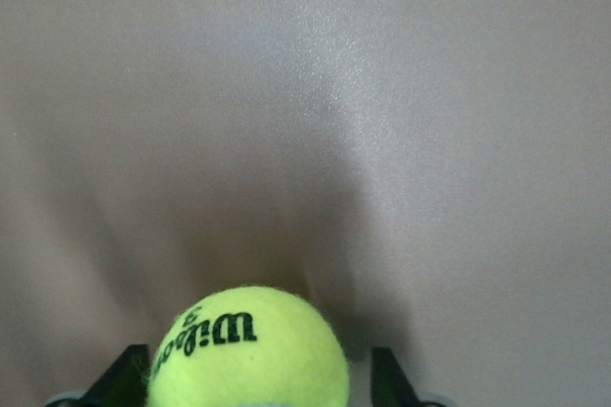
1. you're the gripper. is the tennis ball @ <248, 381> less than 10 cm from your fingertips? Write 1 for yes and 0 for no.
1
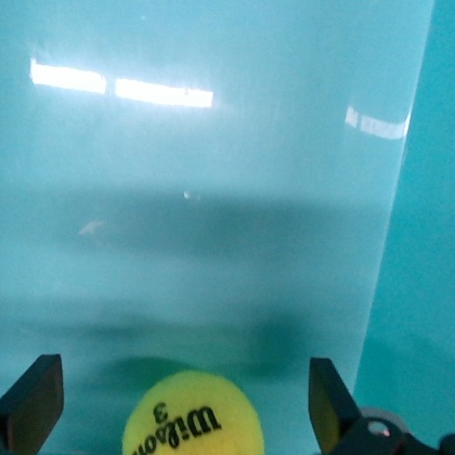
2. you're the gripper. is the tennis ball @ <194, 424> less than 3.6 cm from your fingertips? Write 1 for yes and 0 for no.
1
